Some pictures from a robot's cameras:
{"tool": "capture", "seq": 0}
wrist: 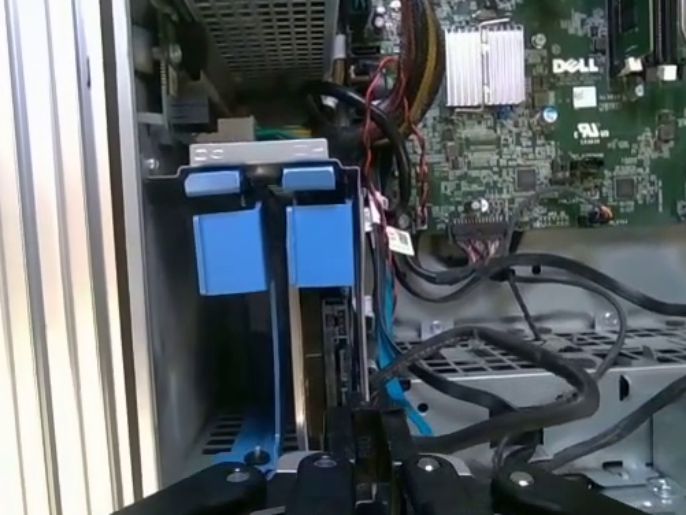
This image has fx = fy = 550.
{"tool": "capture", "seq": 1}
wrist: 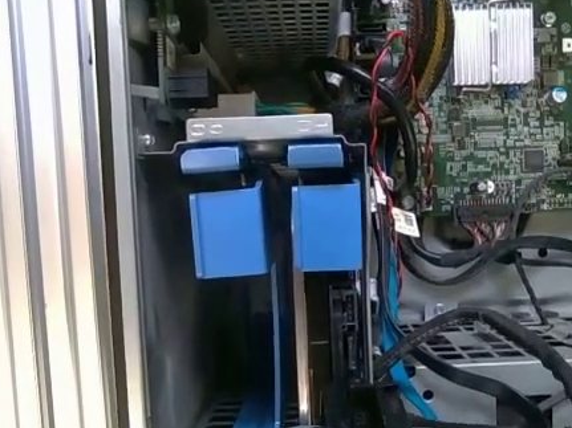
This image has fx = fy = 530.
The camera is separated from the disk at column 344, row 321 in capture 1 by sixteen centimetres.
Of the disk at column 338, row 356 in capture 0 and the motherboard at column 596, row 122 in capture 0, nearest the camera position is the disk.
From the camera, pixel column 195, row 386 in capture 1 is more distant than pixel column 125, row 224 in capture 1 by seven centimetres.
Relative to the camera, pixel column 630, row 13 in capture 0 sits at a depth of thirty centimetres.
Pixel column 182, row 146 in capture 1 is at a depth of sixteen centimetres.
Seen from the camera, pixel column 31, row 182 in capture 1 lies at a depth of thirty-two centimetres.
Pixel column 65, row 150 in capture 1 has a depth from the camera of thirty-three centimetres.
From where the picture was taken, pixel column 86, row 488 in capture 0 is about thirty-three centimetres away.
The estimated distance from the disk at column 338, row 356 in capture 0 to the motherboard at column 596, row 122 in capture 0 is twenty-three centimetres.
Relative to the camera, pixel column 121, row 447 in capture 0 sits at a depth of thirty-three centimetres.
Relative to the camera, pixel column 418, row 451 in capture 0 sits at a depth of twelve centimetres.
